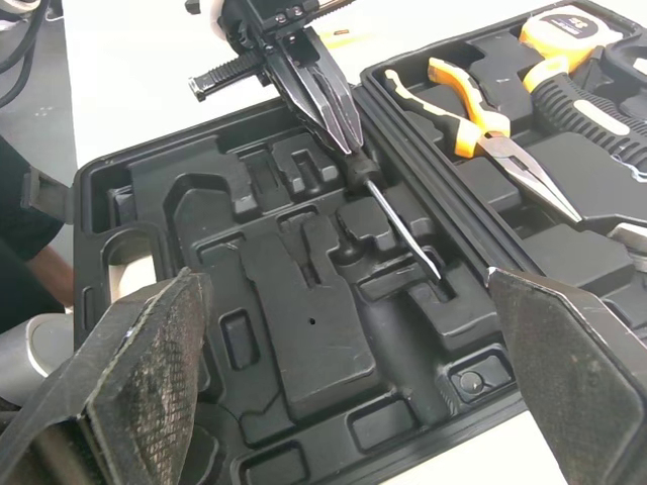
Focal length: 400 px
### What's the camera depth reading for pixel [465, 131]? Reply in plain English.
From the viewpoint of this photo, pixel [465, 131] is 22.5 centimeters away.

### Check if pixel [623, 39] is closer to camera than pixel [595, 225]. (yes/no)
no

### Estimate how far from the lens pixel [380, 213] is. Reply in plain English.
From the lens, pixel [380, 213] is about 20.9 centimeters away.

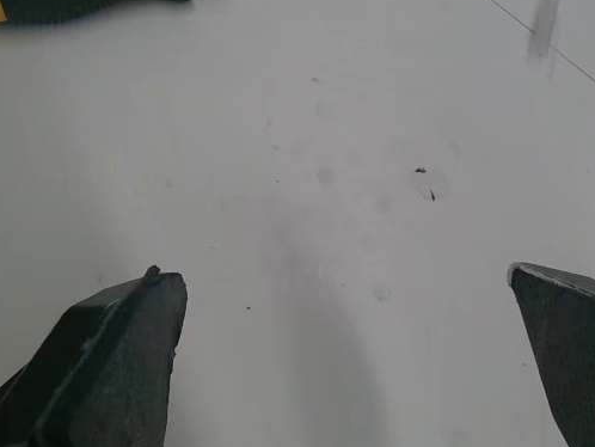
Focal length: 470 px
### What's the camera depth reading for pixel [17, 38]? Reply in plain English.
From the viewpoint of this photo, pixel [17, 38] is 16.7 centimeters away.

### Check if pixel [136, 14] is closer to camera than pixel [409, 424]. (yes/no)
no

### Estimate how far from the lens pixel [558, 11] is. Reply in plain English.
From the lens, pixel [558, 11] is about 25.1 centimeters away.

